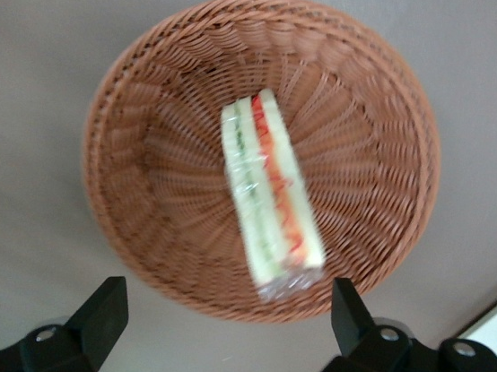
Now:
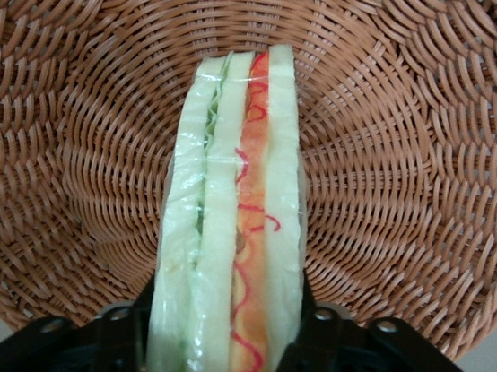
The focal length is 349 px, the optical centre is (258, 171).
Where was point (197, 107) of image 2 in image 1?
[230, 135]
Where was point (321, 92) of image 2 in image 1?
[296, 109]
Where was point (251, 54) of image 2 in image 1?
[249, 98]
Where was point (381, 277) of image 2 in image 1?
[361, 212]
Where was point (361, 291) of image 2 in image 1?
[351, 224]
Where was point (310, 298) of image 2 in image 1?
on the gripper
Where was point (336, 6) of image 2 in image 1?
[294, 60]
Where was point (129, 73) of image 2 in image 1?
[183, 122]
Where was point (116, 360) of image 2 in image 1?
on the gripper
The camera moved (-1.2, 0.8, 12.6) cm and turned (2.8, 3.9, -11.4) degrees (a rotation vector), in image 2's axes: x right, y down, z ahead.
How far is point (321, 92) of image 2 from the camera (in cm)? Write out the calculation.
In image 1: (296, 109)
Lens distortion: small
Without the rotation = (296, 109) rotated by (-2.8, -3.9, 11.4) degrees = (282, 133)
Shift in y = 133 - 92 = 41 px
Pixels from centre = 133 - 171 = -38 px
Depth = (focal length * move down - pixels from centre * move ahead) / shift = (349 * 0.8 - (-38) * 12.6) / 41 = (279.2 - (-478.8)) / 41 = 758 / 41 = 18.5 cm
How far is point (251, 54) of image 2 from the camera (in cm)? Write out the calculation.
In image 1: (249, 98)
Lens distortion: small
Without the rotation = (249, 98) rotated by (-2.8, -3.9, 11.4) degrees = (238, 113)
Shift in y = 113 - 54 = 59 px
Pixels from centre = 113 - 171 = -58 px
Depth = (focal length * move down - pixels from centre * move ahead) / shift = (349 * 0.8 - (-58) * 12.6) / 59 = (279.2 - (-730.8)) / 59 = 1010 / 59 = 17.1 cm
